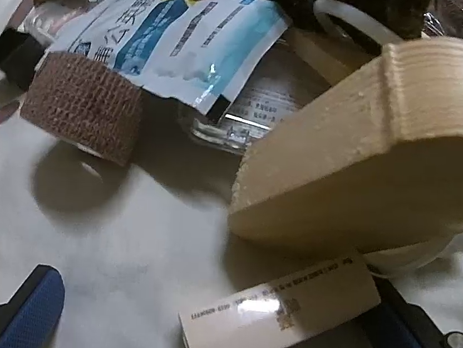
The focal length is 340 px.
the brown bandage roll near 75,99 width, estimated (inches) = 1.0
